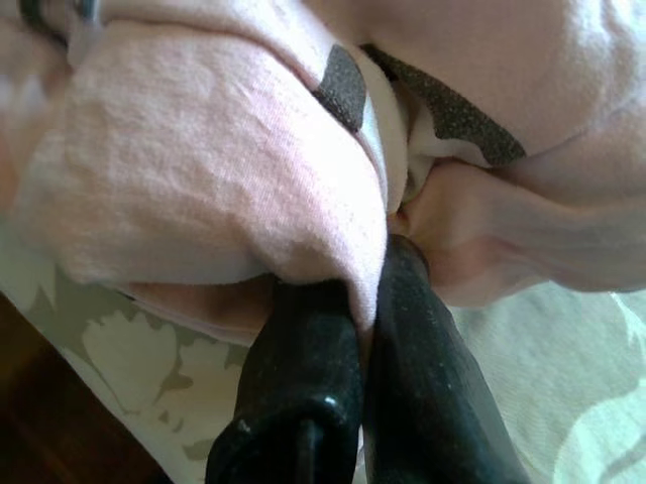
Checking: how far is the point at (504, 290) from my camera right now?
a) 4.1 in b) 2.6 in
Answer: a
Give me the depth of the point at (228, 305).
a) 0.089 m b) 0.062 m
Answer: a
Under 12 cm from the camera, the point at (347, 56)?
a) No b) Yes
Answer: b
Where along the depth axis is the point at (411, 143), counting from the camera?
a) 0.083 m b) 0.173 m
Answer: a
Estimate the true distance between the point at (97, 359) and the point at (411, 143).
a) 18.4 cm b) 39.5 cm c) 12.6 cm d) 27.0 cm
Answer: c
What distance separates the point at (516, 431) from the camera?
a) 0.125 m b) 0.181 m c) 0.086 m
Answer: a
